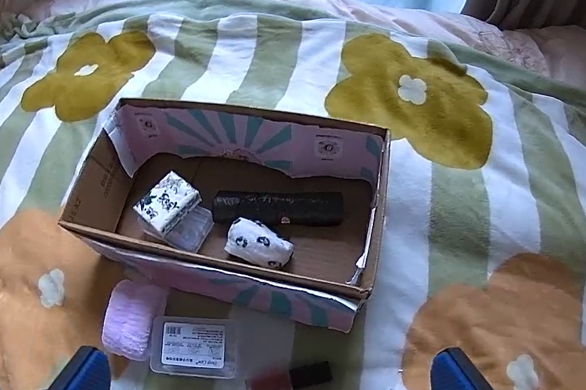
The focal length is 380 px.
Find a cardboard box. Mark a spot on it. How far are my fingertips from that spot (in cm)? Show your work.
Where the fingertips would meet: at (270, 348), depth ≈ 12.9 cm
Cardboard box: at (224, 148), depth ≈ 45.2 cm
Ahead = object depth - fingertip depth = 45.2 - 12.9 = 32.3 cm
Right of the fingertips ≈ -5.4 cm
Down from the fingertips ≈ -15.2 cm
Total distance = √(ahead² + right² + down²) = √(32.3² + (-5.4)² + (-15.2)²) = 36.1 cm
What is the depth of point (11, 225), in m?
0.46
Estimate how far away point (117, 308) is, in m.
0.36
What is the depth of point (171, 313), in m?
0.40
